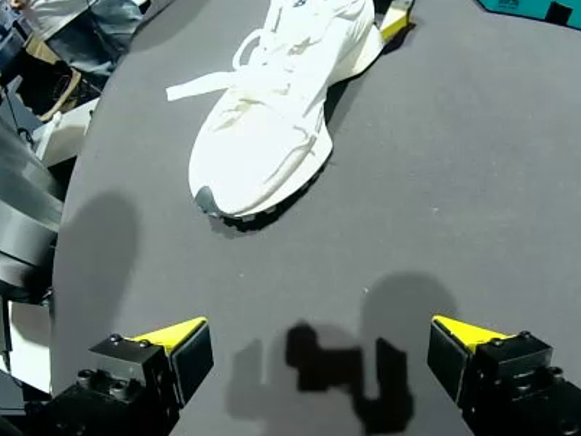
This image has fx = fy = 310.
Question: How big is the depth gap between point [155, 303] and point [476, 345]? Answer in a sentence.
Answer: Point [155, 303] is more remote from the camera than point [476, 345] by 17.3 cm.

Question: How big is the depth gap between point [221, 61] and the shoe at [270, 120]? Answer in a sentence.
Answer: Point [221, 61] is more remote from the camera than the shoe at [270, 120] by 12.3 cm.

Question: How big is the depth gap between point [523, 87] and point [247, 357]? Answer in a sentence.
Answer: Point [523, 87] is more remote from the camera than point [247, 357] by 4.2 cm.

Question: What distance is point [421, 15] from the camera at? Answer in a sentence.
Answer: In camera coordinates, point [421, 15] has a depth of 33.2 cm.

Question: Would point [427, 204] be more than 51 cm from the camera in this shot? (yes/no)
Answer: No.

